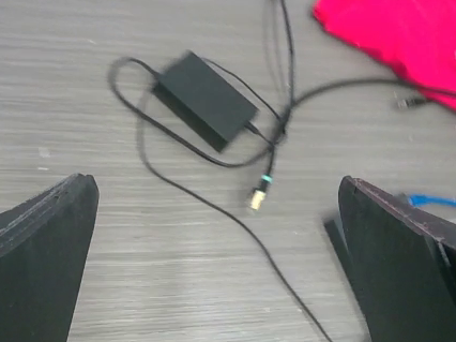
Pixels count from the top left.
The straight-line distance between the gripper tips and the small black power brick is 30.9 centimeters.
